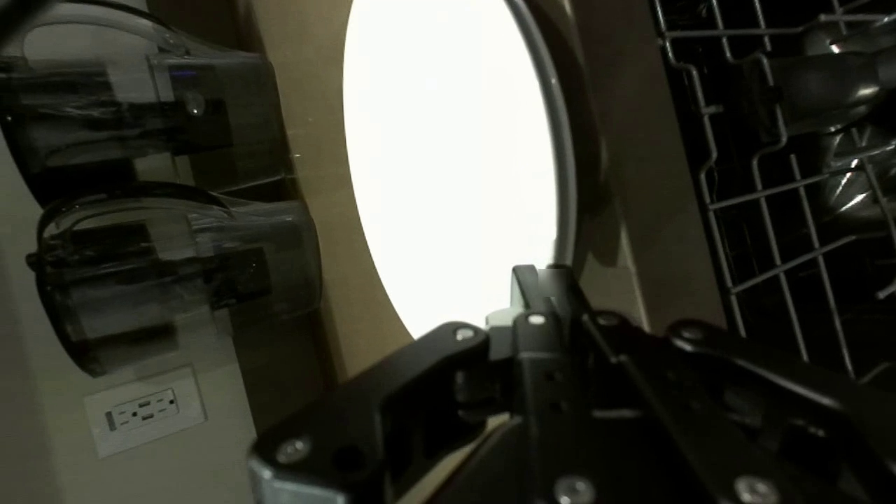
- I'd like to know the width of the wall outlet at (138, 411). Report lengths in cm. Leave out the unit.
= 7.7
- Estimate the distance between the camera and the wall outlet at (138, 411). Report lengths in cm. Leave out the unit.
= 64.9
